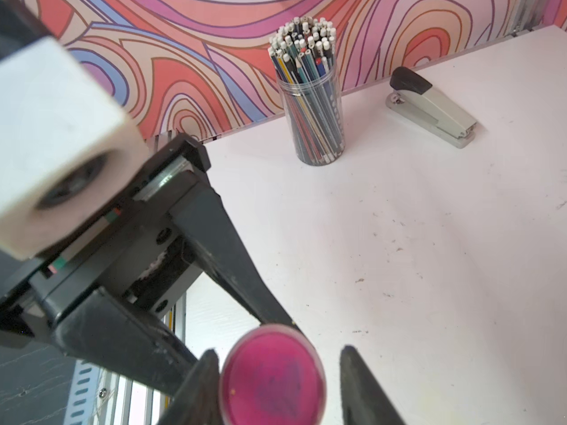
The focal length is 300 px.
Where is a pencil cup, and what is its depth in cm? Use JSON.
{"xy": [310, 100], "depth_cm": 40.3}
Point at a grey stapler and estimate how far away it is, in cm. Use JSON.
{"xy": [417, 100], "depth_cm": 46.7}
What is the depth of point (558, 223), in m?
0.355
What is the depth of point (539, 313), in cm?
31.2
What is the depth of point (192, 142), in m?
0.153
